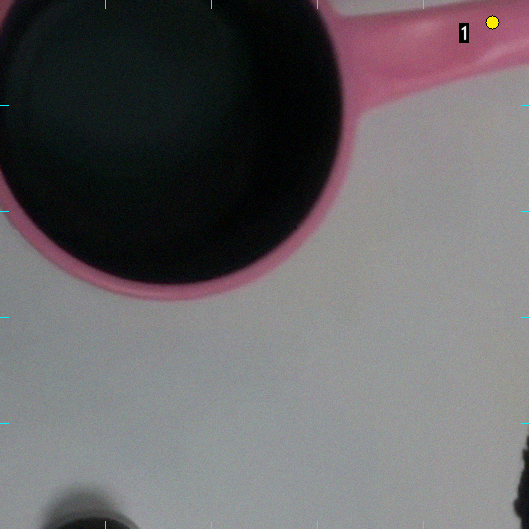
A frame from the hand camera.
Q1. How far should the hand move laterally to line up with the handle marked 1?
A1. 7.6 centimetres right or so.

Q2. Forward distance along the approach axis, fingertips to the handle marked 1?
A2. Roughly 10.8 centimetres ahead of the tips.

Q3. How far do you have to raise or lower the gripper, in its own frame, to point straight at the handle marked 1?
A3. Estimate: 2.9 centimetres up.

